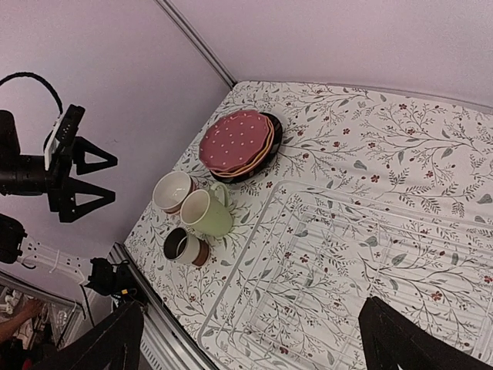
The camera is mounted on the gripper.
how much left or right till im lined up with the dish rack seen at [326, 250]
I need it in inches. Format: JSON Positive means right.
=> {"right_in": 5.5}
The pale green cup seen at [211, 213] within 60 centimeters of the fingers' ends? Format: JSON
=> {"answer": true}
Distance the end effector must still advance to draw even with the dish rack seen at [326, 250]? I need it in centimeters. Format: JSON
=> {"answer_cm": 28.9}
